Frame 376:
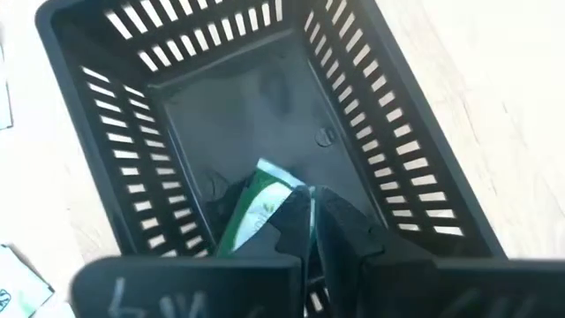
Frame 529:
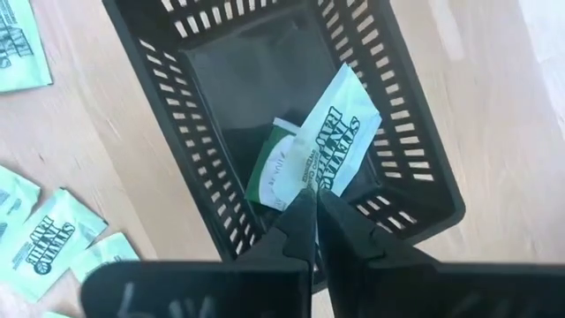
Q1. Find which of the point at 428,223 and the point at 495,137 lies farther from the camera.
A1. the point at 495,137

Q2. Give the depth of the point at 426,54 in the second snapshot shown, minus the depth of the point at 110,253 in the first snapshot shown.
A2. 5 centimetres

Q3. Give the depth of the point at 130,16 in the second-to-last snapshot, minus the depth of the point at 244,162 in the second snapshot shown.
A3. -6 centimetres

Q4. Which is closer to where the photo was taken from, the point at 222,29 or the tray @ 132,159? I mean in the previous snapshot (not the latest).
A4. the tray @ 132,159

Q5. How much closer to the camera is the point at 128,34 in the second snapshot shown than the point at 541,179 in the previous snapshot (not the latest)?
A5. 4 centimetres

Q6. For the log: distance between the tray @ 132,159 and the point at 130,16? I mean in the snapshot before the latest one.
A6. 6 centimetres

